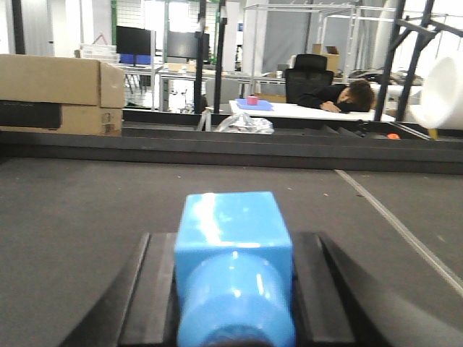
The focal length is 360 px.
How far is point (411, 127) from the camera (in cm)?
197.9
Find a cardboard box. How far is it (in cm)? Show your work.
Position in the image: (73, 81)
Opposite edges: (60, 103), (63, 57)
Size in the image = √((63 − 60)² + (103 − 57)²) = 46 px
Physical size ≈ 12.8 cm
Depth = focal length × physical size / size in the image = 360 × 12.8 / 46 = 100.2 cm
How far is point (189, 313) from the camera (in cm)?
7.6
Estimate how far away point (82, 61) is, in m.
1.016
